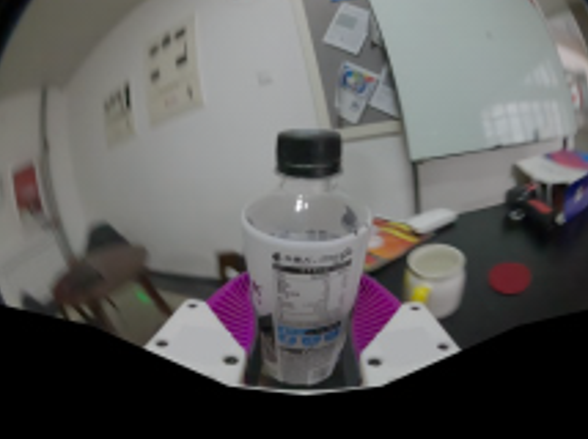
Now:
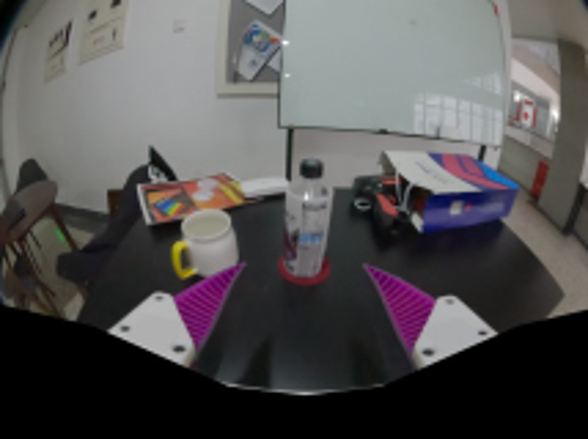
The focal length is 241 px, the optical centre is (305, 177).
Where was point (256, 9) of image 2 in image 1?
[342, 50]
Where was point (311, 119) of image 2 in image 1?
[438, 148]
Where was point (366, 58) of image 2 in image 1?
[468, 79]
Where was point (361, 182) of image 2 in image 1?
[512, 195]
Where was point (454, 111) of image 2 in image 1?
[540, 111]
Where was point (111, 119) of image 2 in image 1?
[204, 180]
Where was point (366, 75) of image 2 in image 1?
[473, 95]
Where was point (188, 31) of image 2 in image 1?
[276, 82]
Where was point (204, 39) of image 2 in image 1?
[297, 88]
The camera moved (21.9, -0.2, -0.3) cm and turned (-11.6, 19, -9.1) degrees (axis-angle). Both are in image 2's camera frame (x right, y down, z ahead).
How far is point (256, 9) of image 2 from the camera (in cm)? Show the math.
In image 1: (342, 50)
Lens distortion: too large to triangulate
Depth ≈ 103.4 cm
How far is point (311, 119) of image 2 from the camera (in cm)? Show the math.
In image 1: (438, 148)
Lens distortion: too large to triangulate
Depth ≈ 89.1 cm
